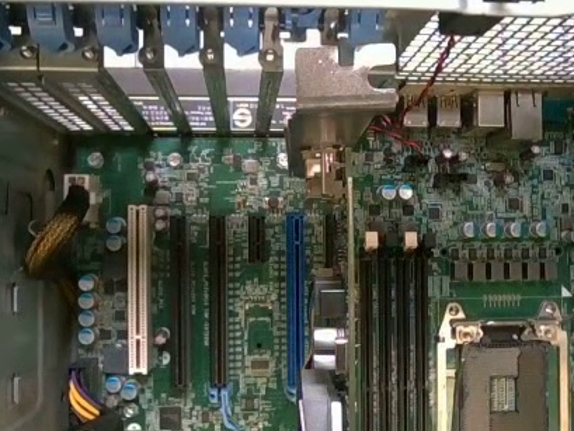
### Point (52, 346) vs point (559, 306): is the first one farther from the camera? (Y/N)
N

### What's the camera depth reading for point (316, 28)? Reply in plain English.
7.5 in or so.

### Which is at less depth: point (403, 329) or point (322, 20)? Reply in plain English.
point (322, 20)

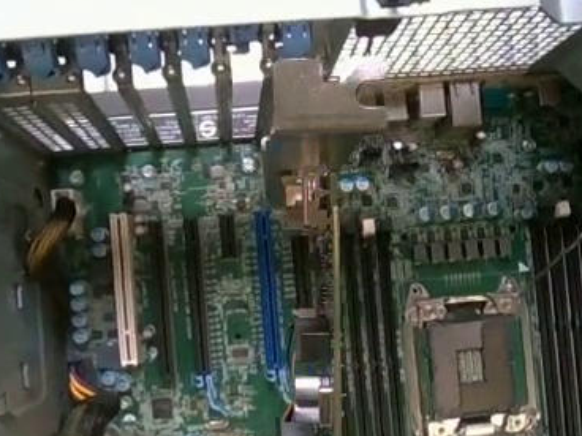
### What's the camera depth reading for point (219, 263)? Reply in plain English.
14.2 in or so.

